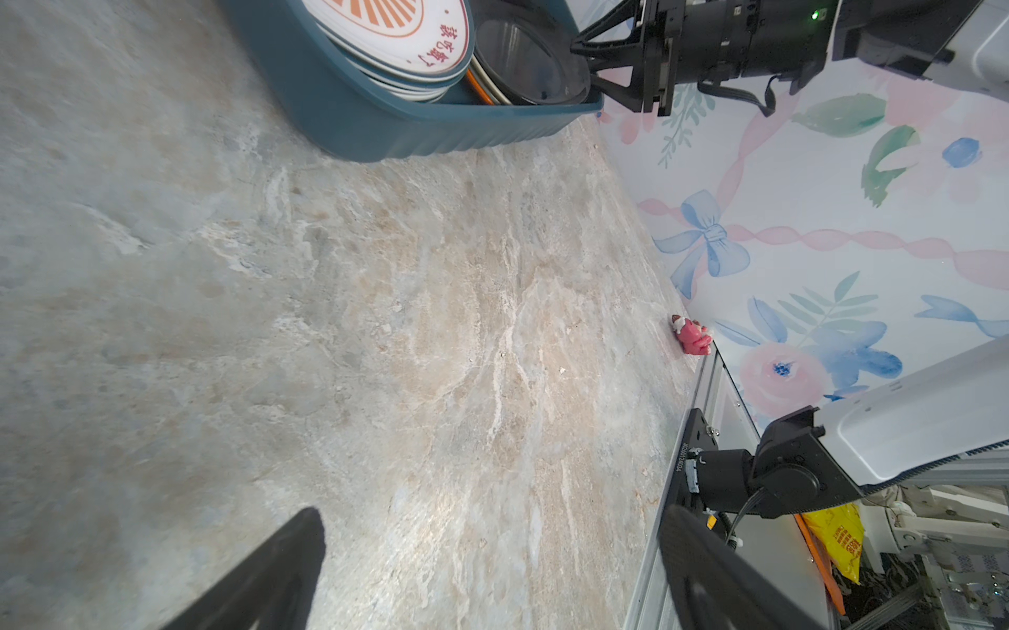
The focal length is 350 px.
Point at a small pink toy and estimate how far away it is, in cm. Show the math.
Location: (691, 333)
Edges: (683, 318), (703, 355)
Apparent size = √((703 − 683)² + (355 − 318)²) = 42 px
Actual size ≈ 6.0 cm
Depth = focal length × actual size / apparent size = 350 × 6.0 / 42 = 50.0 cm
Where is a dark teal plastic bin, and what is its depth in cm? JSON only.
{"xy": [366, 125], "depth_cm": 18.7}
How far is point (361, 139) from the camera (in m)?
0.20
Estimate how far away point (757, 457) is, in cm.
37.1
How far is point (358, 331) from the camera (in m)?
0.20
